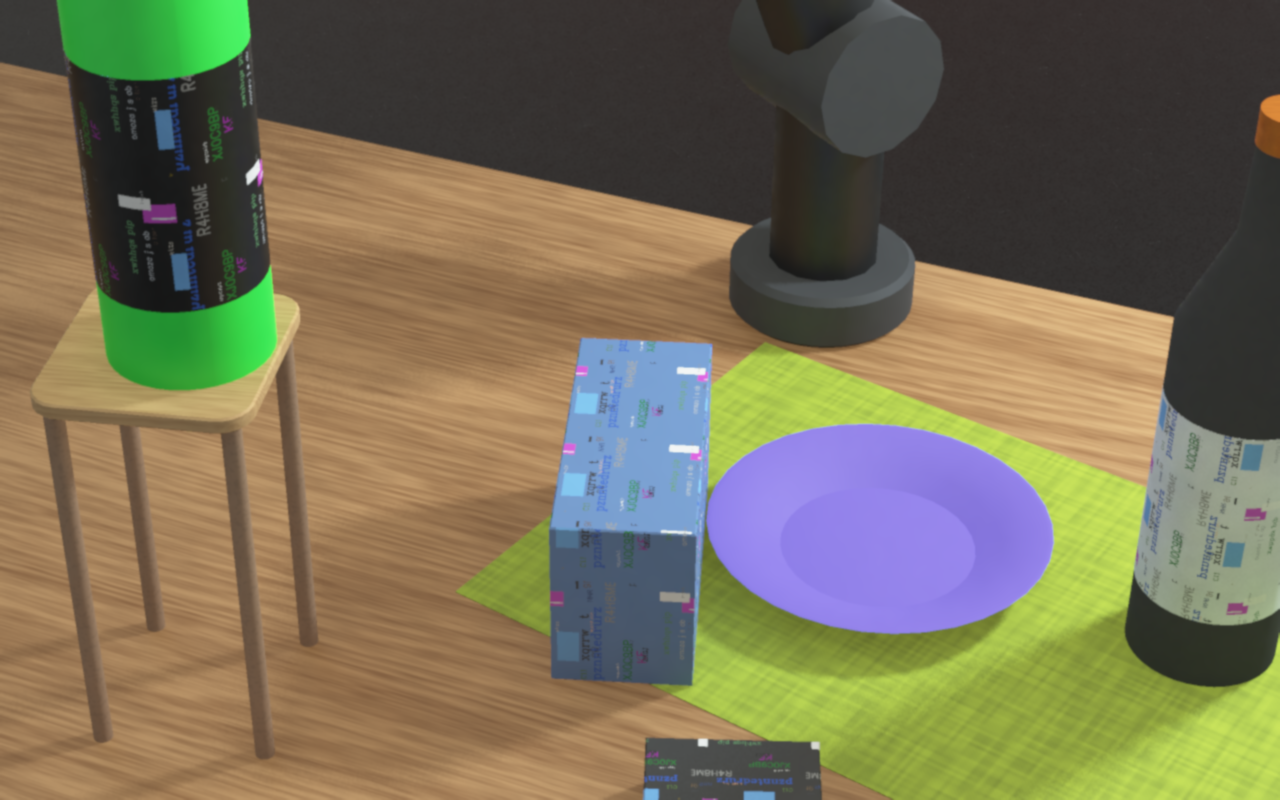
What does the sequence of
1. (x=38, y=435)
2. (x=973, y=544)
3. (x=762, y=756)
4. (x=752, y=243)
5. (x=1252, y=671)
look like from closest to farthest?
(x=762, y=756), (x=1252, y=671), (x=973, y=544), (x=38, y=435), (x=752, y=243)

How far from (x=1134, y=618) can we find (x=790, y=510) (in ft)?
0.653

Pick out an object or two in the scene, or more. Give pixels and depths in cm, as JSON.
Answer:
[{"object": "plate", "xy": [880, 528], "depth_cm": 129.2}]

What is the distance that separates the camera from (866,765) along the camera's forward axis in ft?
3.755

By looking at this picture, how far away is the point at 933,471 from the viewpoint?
1324 millimetres

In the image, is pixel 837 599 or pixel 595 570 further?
pixel 837 599

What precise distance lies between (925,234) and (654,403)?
6.308ft

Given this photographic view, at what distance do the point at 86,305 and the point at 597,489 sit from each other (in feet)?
0.844

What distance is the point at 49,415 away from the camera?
103.9 cm

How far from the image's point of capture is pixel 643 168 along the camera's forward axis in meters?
3.244

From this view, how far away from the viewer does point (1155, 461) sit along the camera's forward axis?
115.9 cm

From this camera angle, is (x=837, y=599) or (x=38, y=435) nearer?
(x=837, y=599)

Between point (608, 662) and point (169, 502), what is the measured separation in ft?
0.930

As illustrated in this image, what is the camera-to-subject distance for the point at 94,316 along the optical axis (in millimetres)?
1095

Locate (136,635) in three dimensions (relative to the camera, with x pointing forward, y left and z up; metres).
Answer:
(1.220, 0.256, -0.120)

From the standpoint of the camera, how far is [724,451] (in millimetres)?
1357

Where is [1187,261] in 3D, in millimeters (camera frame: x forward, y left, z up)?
(3054, -696, 176)

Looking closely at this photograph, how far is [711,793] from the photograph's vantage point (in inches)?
42.80
